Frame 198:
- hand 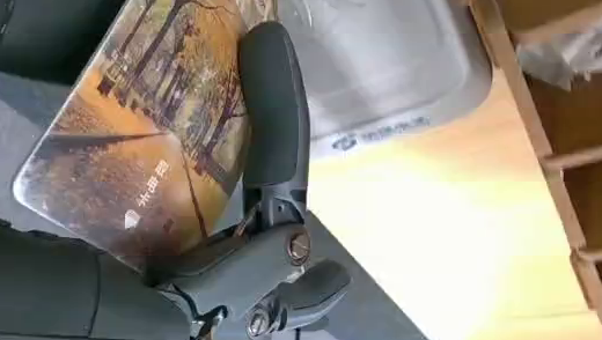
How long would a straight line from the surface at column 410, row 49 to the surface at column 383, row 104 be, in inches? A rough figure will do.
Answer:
1 in.
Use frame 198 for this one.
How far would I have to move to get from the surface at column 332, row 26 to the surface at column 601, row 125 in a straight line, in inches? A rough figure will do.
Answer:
3 in.
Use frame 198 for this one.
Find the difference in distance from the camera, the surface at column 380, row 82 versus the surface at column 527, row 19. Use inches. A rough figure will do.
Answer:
3 in.
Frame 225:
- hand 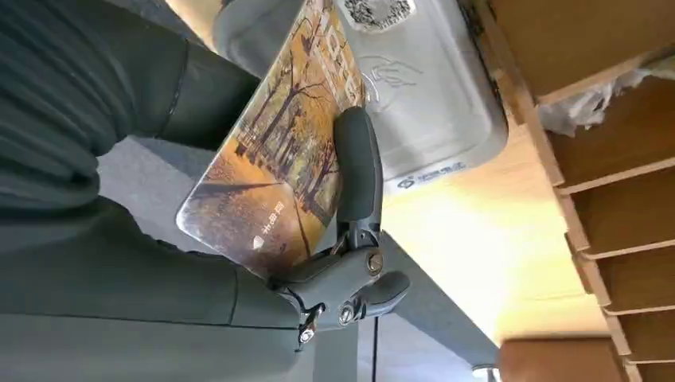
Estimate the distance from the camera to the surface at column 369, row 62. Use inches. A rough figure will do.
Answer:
5 in.
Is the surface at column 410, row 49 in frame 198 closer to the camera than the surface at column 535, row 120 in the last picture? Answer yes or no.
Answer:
No.
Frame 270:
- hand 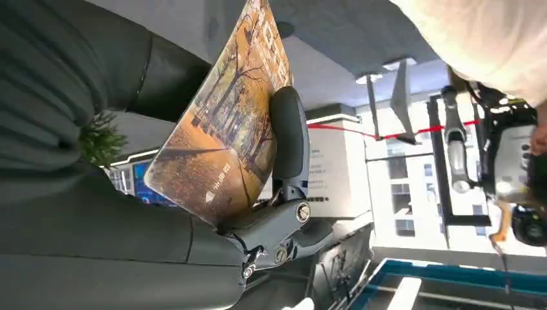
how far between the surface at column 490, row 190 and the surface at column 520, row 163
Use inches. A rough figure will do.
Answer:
8 in.
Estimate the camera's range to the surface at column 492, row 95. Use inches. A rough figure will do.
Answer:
58 in.
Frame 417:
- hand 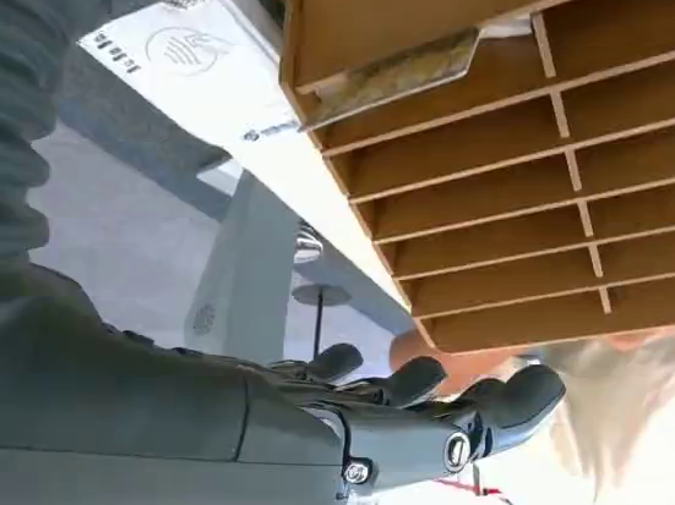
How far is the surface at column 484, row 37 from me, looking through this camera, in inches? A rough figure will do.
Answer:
8 in.
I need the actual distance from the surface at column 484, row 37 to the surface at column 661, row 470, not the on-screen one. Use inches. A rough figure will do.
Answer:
28 in.
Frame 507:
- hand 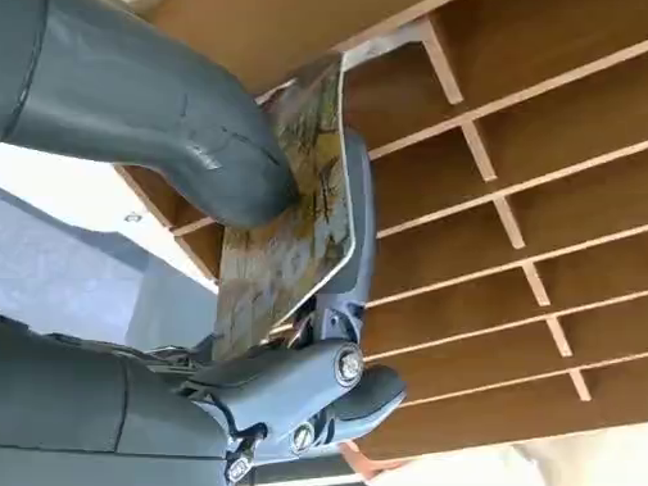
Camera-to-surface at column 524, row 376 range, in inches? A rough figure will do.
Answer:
9 in.
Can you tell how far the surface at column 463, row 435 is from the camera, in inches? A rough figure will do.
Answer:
10 in.
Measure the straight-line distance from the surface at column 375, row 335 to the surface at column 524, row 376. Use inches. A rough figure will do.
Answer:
2 in.
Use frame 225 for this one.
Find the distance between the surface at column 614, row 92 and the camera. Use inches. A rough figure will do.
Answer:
4 in.
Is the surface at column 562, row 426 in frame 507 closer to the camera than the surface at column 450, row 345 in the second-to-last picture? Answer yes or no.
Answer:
Yes.
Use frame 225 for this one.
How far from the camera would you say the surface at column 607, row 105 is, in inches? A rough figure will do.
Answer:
4 in.
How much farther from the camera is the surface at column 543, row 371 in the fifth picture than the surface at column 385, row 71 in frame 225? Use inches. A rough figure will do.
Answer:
3 in.
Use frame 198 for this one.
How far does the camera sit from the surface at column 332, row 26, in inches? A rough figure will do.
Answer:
6 in.
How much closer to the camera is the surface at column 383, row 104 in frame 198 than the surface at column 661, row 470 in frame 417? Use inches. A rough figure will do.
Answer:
19 in.
